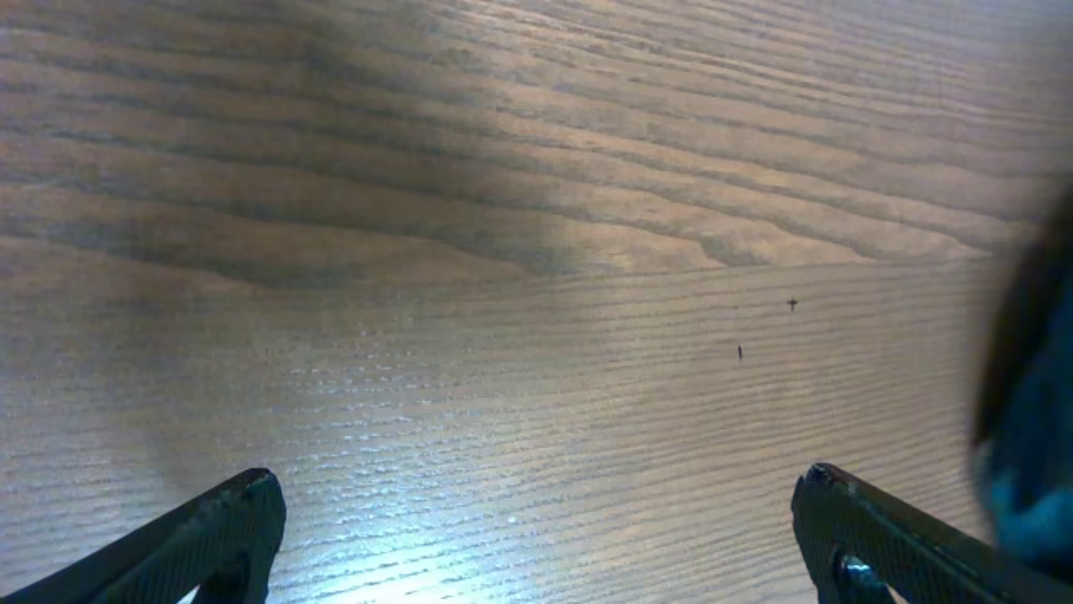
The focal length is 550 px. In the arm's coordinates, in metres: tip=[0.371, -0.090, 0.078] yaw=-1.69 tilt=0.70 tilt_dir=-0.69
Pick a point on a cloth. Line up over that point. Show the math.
Cloth: pixel (1026, 421)
Spot straight below the gripper: (424, 436)
Gap right in the picture ≈ 0.317 m
Gap up in the picture ≈ -0.004 m
Picture right, in the arm's axes = (cos(yaw), sin(yaw)) = (cos(-1.69), sin(-1.69)) = (-0.119, -0.993)
Picture up, in the arm's axes = (-sin(yaw), cos(yaw)) = (0.993, -0.119)
Move = gap right × picture right + gap up × picture up = 0.317 × (-0.119, -0.993) + (-0.004) × (0.993, -0.119) = (-0.042, -0.314) m
Goal = tip + move = (0.371, -0.090) + (-0.042, -0.314) = (0.329, -0.404) m
Distance to move = √((-0.042)² + (-0.314)²) = 0.317 m
Lined up before moving (within 0.02 m)? 0.317 ≥ 0.02, so no
